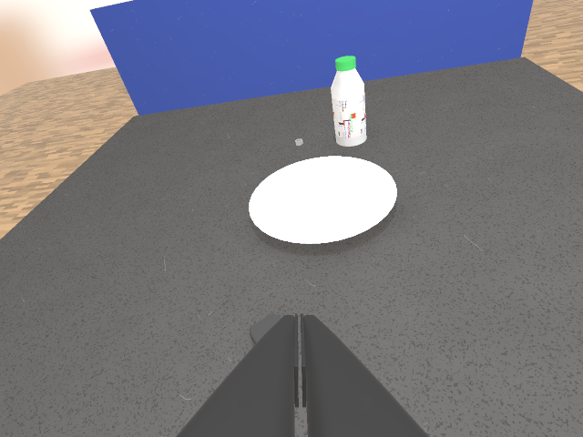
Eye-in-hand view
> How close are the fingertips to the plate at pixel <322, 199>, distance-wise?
35.5cm
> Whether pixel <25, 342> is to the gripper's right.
No
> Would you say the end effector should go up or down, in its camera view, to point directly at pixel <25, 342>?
Down
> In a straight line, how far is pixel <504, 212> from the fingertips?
36.6cm
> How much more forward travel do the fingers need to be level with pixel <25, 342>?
23.3cm
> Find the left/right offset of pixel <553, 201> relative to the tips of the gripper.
Right 29.0cm
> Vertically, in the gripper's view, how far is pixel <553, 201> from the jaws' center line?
Up 2.7cm
